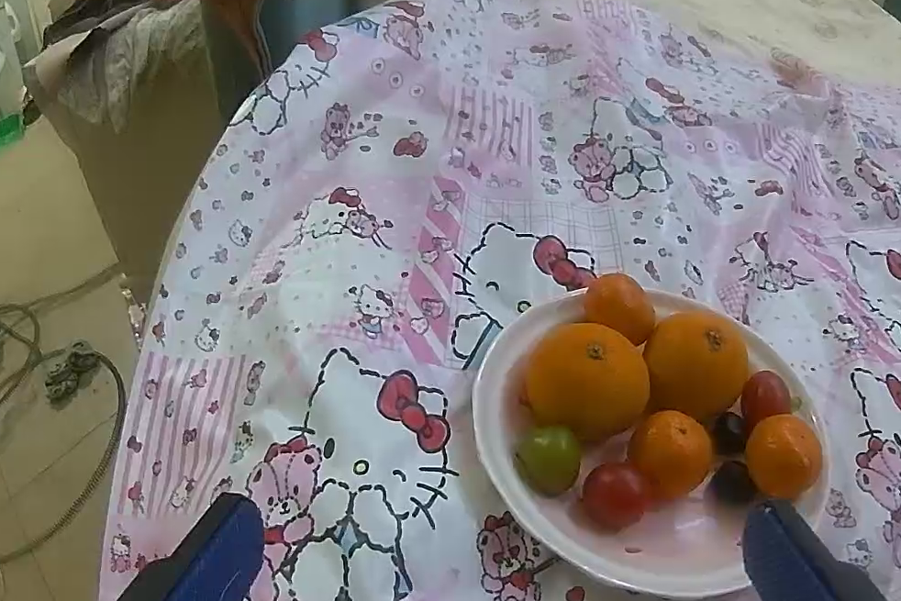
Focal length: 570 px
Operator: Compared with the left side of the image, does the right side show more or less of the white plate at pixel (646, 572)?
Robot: More
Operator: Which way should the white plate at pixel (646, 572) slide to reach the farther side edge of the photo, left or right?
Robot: Left
